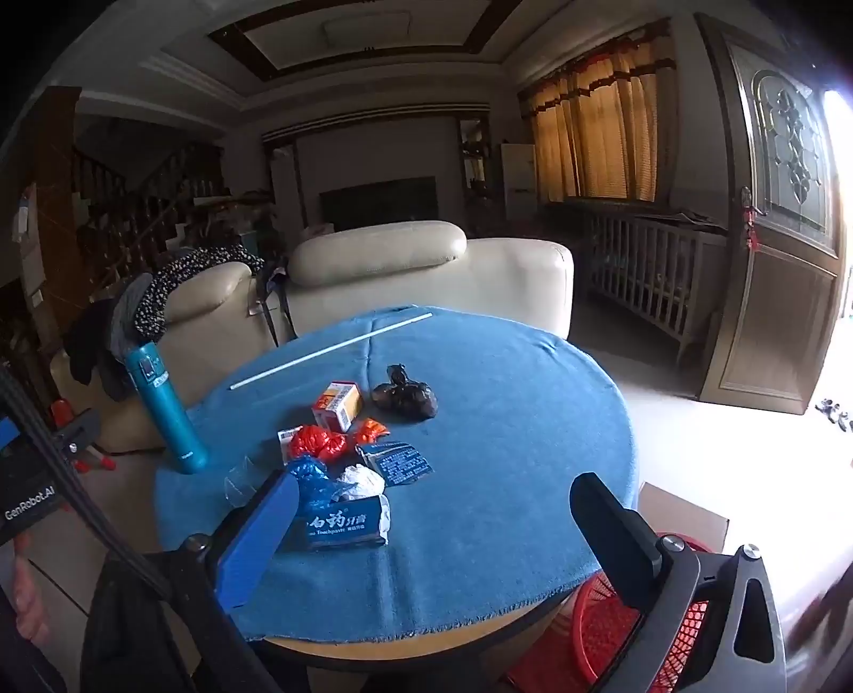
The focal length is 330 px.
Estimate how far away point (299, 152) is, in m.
3.687
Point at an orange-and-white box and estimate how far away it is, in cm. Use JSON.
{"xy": [336, 408], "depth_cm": 48.2}
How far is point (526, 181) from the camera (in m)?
3.902
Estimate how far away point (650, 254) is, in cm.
163.2
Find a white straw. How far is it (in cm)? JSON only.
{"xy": [425, 316], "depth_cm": 89.7}
